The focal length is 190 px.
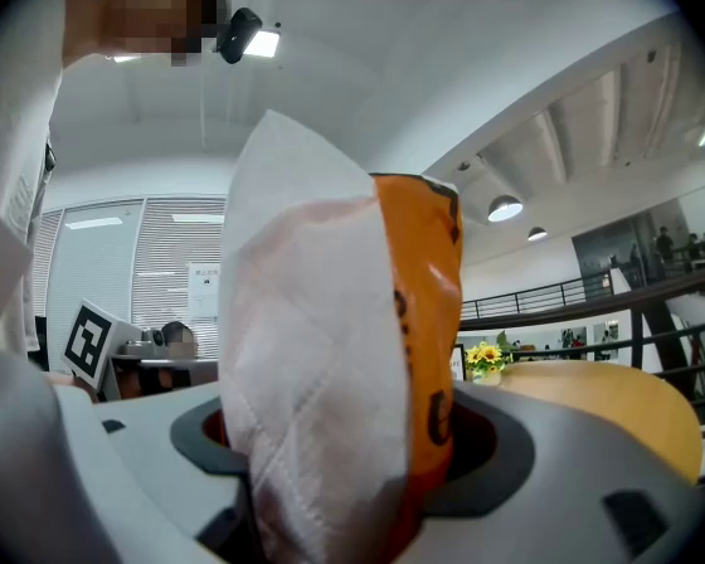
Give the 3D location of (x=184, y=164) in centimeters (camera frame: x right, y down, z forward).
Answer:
(-172.3, -124.1, 136.6)

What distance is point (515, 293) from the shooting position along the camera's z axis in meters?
4.455

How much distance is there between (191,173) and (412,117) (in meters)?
2.173

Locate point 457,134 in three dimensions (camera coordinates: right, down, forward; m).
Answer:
(0.718, -0.995, 1.009)

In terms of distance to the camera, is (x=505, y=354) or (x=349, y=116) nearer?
(x=505, y=354)

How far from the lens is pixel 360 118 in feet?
6.501

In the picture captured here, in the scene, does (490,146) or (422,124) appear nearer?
(422,124)

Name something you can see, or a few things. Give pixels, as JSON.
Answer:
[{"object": "packet", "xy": [343, 368]}]

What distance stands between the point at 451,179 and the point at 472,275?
3.385m

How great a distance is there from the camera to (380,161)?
5.818 feet

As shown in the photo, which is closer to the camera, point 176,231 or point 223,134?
point 176,231

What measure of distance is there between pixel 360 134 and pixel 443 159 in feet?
4.645

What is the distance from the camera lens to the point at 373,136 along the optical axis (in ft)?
6.065

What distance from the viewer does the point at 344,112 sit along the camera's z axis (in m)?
1.954

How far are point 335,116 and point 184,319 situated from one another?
2799 millimetres

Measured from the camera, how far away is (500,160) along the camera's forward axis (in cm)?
292.4

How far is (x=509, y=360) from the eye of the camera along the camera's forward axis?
62.3 centimetres

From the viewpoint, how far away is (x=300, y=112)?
1817mm
